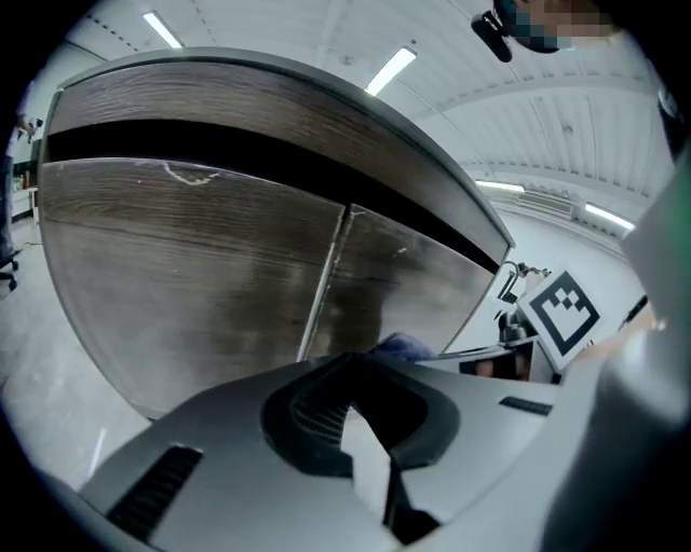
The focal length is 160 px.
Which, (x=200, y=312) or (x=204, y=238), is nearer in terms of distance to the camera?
(x=204, y=238)

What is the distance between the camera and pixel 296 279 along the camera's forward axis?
0.484 feet

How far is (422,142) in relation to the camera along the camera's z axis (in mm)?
119

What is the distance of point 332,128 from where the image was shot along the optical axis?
9.6cm

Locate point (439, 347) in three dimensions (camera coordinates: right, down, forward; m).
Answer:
(0.224, 0.177, 0.348)

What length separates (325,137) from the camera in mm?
98

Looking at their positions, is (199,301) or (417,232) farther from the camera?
(417,232)

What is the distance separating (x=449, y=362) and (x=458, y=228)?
0.531 ft

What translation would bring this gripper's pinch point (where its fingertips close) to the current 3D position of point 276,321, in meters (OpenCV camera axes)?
(-0.083, -0.004, 0.051)

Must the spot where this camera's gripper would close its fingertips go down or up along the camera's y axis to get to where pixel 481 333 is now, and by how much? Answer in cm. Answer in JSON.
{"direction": "down", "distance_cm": 38.4}

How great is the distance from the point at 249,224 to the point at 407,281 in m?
0.18

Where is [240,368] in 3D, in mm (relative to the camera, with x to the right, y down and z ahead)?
(-140, 121, 173)

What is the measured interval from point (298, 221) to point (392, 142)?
10.4 centimetres

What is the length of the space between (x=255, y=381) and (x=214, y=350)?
0.14m

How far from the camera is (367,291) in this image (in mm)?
185

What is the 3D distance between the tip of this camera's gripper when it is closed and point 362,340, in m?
0.12

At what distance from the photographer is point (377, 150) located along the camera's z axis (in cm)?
11.3

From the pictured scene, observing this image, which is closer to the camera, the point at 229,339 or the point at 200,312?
the point at 200,312

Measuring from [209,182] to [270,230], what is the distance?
2.30 inches

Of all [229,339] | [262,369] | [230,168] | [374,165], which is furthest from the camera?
[262,369]

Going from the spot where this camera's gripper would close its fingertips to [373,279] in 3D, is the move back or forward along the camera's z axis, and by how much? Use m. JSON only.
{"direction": "forward", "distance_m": 0.070}

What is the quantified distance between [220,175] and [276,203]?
47 mm

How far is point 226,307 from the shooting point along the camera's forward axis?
133 millimetres

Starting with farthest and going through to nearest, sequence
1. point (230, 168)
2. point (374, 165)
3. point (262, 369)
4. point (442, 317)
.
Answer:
point (442, 317), point (262, 369), point (374, 165), point (230, 168)

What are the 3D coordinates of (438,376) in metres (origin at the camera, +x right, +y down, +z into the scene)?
(0.042, 0.047, 0.063)

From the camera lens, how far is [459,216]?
0.18 m

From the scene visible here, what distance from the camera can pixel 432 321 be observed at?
10.73 inches
